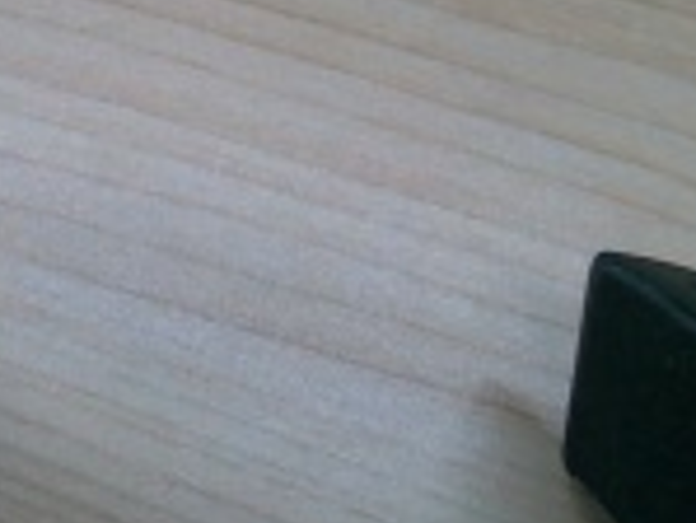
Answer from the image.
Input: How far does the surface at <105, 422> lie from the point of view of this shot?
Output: The z-distance from the camera to the surface at <105, 422> is 4.1 in.
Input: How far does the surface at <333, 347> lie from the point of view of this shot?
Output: The z-distance from the camera to the surface at <333, 347> is 4.5 in.
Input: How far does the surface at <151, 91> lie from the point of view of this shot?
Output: The z-distance from the camera to the surface at <151, 91> is 5.0 in.
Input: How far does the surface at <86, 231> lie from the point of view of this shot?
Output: The z-distance from the camera to the surface at <86, 231> is 4.5 in.
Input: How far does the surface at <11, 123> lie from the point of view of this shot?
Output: The z-distance from the camera to the surface at <11, 123> is 4.7 in.
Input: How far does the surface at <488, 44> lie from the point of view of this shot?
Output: The z-distance from the camera to the surface at <488, 44> is 5.5 in.
